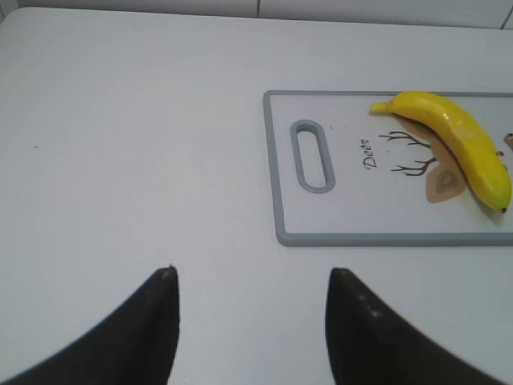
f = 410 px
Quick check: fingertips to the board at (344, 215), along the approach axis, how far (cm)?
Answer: 28 centimetres
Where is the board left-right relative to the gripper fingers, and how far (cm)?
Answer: right by 9 centimetres
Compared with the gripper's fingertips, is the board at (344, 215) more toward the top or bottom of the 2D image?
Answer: top
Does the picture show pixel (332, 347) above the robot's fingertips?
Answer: no
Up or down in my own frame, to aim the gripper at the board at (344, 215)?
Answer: down
